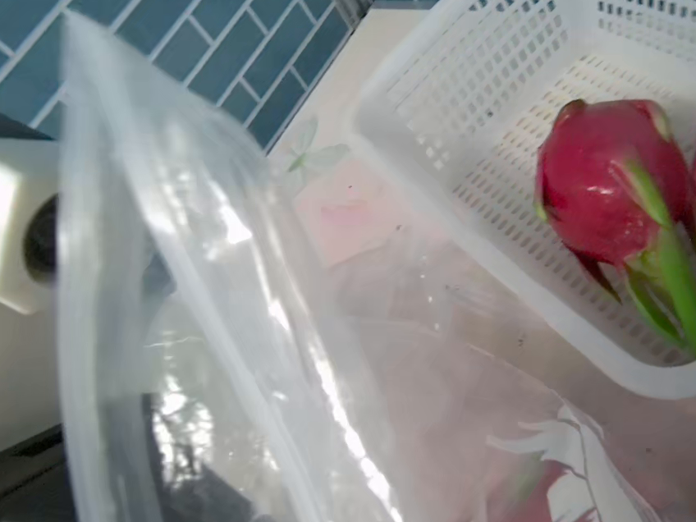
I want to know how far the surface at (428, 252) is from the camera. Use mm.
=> 486mm
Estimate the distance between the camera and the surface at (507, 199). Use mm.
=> 458mm
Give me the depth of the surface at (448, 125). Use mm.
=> 487mm
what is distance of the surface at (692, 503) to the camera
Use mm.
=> 273mm
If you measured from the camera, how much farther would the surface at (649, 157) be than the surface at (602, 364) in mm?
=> 58mm
